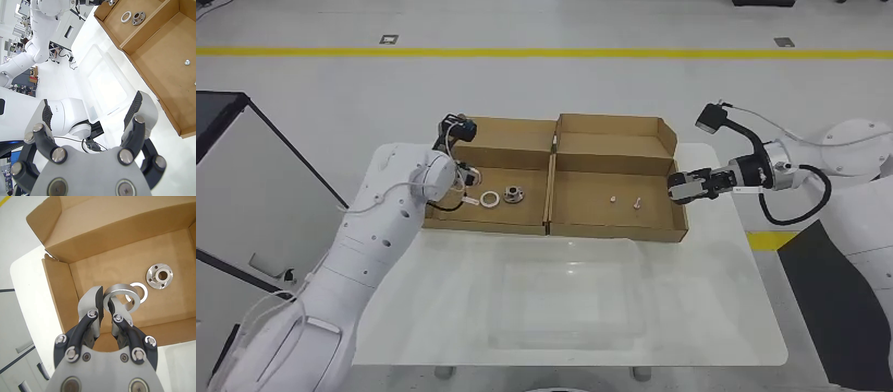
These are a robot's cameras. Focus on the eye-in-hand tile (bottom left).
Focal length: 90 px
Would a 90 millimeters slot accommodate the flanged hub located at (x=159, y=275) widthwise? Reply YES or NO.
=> YES.
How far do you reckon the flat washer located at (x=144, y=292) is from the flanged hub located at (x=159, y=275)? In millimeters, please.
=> About 50 millimeters, straight-line.
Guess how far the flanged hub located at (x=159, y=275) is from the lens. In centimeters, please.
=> Around 19.4 centimeters.
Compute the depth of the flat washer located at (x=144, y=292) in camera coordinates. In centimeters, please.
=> 19.4 centimeters or so.
